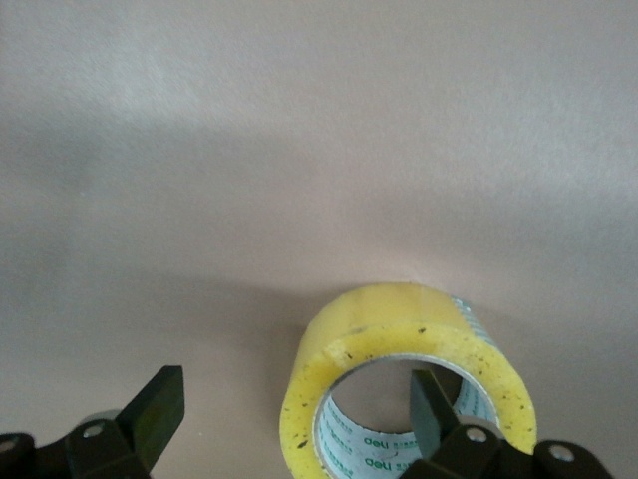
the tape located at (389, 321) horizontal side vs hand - Right.
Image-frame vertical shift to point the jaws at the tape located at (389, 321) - Up.
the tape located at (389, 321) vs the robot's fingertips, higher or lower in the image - Higher.
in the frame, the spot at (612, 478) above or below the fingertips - Below.
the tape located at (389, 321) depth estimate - 15.2 centimeters.
